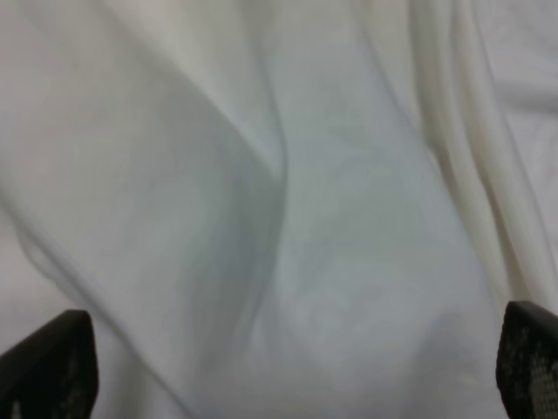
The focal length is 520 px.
1. Which one is deeper in the image, the point at 78,31 or the point at 449,179? Answer in JSON.
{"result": "point at 449,179"}
2. From the camera, how far is the point at 30,188 (mm)? Answer in JSON.
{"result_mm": 151}
3. Quick one: depth of the point at 302,147 (mm)? Answer in JSON.
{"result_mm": 170}
4. Less than 80 mm between the lens and the point at 209,187? Answer in JSON.
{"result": false}
5. How far is the point at 241,99 from where the picture was taken (mm)? Answer in JSON.
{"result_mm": 163}
6. Check whether the distance from the camera to the point at 113,384 exceeds 300 mm. Answer in JSON.
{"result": false}
